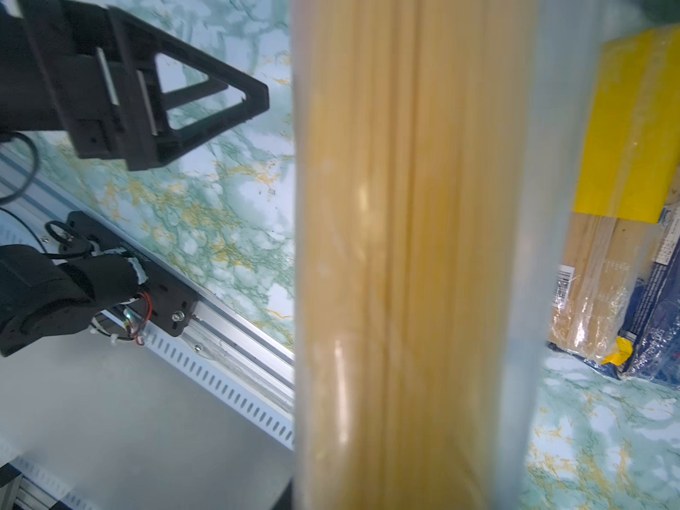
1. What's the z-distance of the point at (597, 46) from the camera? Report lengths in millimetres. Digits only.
220
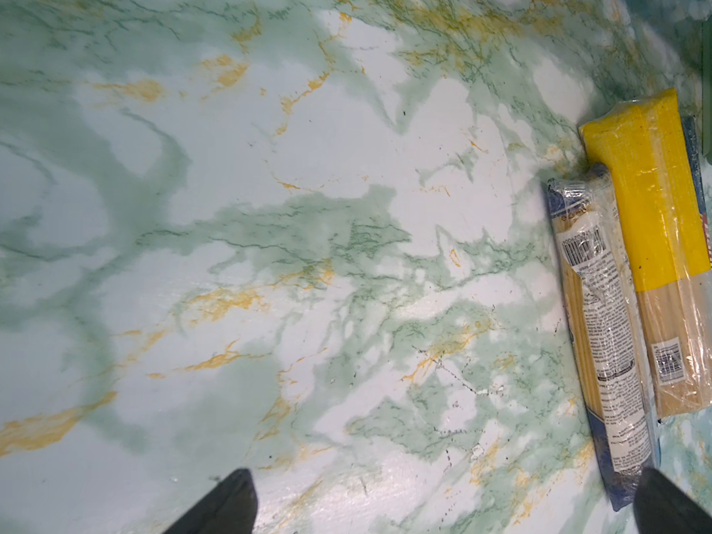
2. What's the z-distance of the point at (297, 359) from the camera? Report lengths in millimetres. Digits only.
194
